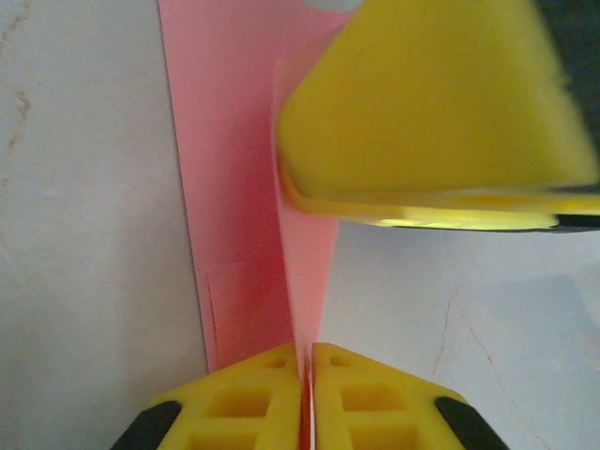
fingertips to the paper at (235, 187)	5 centimeters
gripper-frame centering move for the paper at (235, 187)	left: 2 centimeters / up: 4 centimeters
